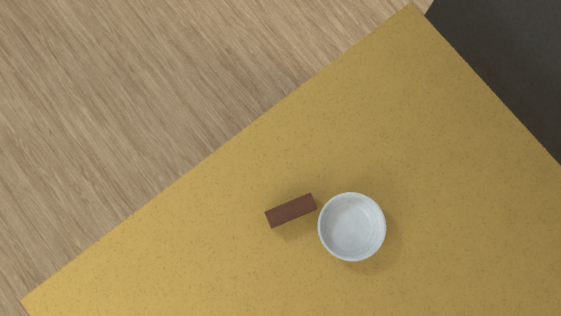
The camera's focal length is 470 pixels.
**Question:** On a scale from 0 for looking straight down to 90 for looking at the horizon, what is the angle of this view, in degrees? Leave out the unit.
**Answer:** 10

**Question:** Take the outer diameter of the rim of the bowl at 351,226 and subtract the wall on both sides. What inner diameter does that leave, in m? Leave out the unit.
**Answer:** 0.095

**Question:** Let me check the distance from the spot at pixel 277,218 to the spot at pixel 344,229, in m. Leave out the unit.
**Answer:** 0.107

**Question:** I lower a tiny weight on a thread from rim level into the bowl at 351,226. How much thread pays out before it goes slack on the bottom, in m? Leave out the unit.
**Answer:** 0.028

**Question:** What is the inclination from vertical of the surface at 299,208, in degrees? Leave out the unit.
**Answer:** 90

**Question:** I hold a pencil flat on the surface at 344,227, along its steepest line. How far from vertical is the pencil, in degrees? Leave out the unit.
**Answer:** 90

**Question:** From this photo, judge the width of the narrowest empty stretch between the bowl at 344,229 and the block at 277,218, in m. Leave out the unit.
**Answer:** 0.006

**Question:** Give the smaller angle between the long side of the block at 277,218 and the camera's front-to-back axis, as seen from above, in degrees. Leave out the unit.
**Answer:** 67

